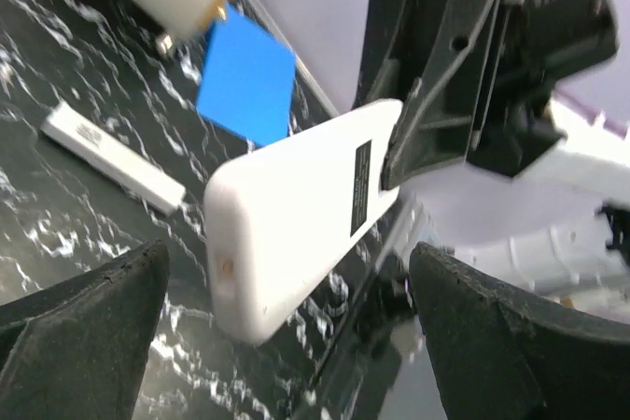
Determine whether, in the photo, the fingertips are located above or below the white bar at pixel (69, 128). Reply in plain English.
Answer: The fingertips appear below the white bar at pixel (69, 128) in the photo.
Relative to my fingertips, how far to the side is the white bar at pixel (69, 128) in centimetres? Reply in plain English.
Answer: Close to 21.9 centimetres to the left.
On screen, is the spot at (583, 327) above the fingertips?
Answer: No.
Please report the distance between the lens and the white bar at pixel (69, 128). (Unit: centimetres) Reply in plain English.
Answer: Depth: 39.4 centimetres.
